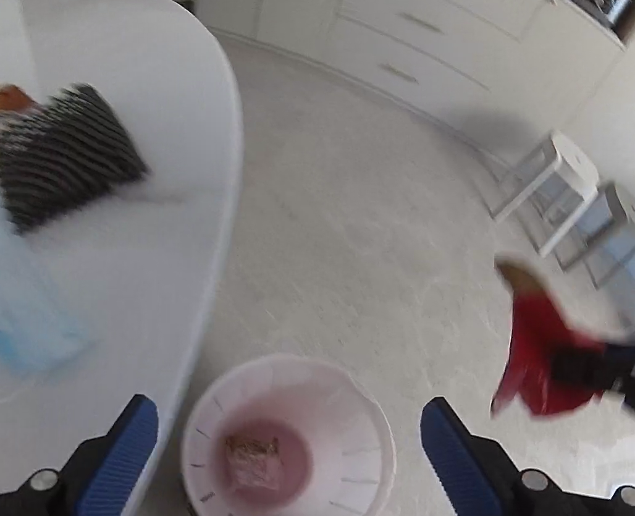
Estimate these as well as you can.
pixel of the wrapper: (256, 456)
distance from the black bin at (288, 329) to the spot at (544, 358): not in frame
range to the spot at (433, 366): 42.3 inches
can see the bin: 1
